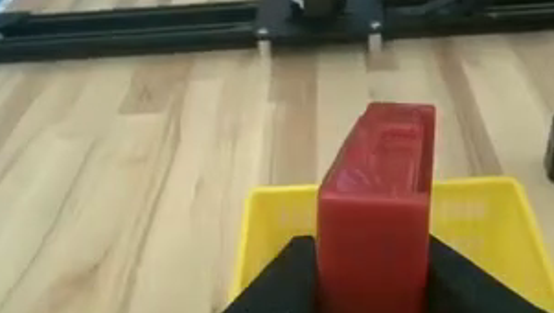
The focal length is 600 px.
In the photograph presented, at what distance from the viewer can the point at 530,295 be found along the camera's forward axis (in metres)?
0.285

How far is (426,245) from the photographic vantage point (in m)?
0.084

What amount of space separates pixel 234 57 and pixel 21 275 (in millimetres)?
291

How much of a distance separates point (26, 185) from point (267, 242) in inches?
8.84

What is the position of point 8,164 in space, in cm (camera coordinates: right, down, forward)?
(-21.3, 0.6, 48.7)

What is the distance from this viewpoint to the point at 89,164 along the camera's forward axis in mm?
475

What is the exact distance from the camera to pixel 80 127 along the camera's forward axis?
1.699ft

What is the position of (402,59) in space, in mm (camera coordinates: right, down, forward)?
(118, -91, 552)

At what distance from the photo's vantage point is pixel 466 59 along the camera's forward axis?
54.0 cm

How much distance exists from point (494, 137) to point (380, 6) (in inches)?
7.93

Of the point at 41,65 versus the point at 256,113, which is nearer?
the point at 256,113

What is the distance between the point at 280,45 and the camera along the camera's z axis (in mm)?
582

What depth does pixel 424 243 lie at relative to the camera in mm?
83

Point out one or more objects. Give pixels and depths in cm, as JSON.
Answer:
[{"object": "yellow tray", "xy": [510, 210], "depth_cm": 31.8}]

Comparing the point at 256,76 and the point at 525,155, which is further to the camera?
the point at 256,76

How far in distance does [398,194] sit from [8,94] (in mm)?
567

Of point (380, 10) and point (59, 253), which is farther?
point (380, 10)

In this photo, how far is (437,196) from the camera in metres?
0.331
